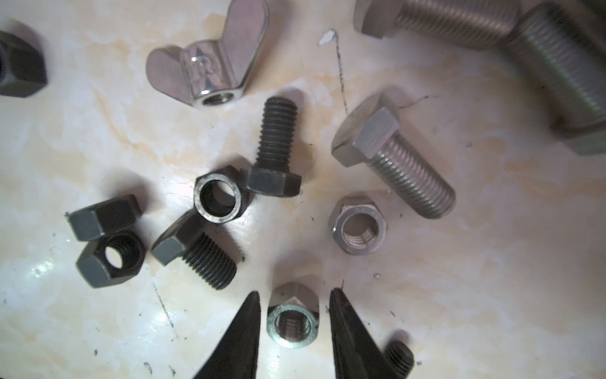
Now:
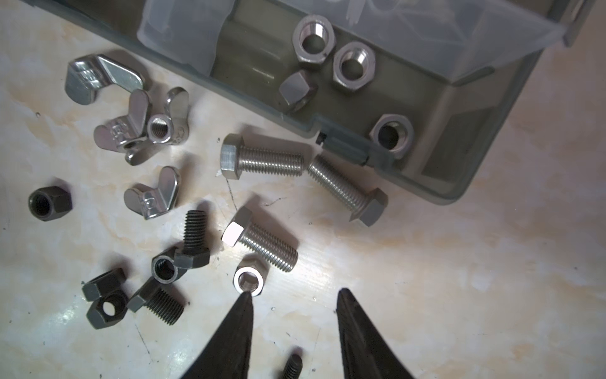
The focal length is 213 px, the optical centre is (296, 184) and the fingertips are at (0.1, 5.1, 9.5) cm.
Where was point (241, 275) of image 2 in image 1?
[353, 216]
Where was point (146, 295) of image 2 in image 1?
[187, 238]
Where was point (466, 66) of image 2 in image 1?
out of view
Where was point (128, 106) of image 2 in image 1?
out of view
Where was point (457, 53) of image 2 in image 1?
out of view
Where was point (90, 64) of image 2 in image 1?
out of view
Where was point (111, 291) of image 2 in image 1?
[119, 228]
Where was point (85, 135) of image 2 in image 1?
out of view
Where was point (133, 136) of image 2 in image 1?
out of view
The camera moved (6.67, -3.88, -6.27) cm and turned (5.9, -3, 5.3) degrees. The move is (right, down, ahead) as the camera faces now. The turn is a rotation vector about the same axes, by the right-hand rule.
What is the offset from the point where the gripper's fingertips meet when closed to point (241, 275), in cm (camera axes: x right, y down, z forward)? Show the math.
Same point in image 1: (353, 216)
Lens distortion: small
With the camera's turn undone = (353, 216) rotated by (-5.9, 3, -5.3) degrees = (370, 233)
Shift in x = 370 − 241 = 129 px
Pixels from centre = 370 − 296 = 74 px
Depth = (focal length × move right − pixels from centre × move ahead) ÷ shift = (213 × 6.67 − 74 × (-6.27)) ÷ 129 = (1420.71 − (-463.98)) ÷ 129 = 1884.69 ÷ 129 = 14.6 cm
Right of the camera ≈ -3.8 cm
Down from the camera ≈ 5.8 cm
Offset = (right, down, depth) − fingertips = (-3.8, 5.8, 14.6) − (0.1, 5.1, 9.5) = (-3.9, 0.7, 5.1) cm
Between the fingers? no
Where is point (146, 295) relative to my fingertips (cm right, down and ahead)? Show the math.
Same point in image 1: (187, 238)
Lens distortion: small
With the camera's turn undone = (187, 238) rotated by (-5.9, 3, -5.3) degrees = (204, 270)
Shift in x = 204 − 146 = 58 px
Pixels from centre = 204 − 296 = -92 px
Depth = (focal length × move right − pixels from centre × move ahead) ÷ shift = (213 × 6.67 − (-92) × (-6.27)) ÷ 58 = (1420.71 − 576.84) ÷ 58 = 843.87 ÷ 58 = 14.5 cm
Right of the camera ≈ -10.3 cm
Down from the camera ≈ 7.1 cm
Offset = (right, down, depth) − fingertips = (-10.3, 7.1, 14.5) − (0.1, 5.1, 9.5) = (-10.4, 2.0, 5.0) cm
Between the fingers? no
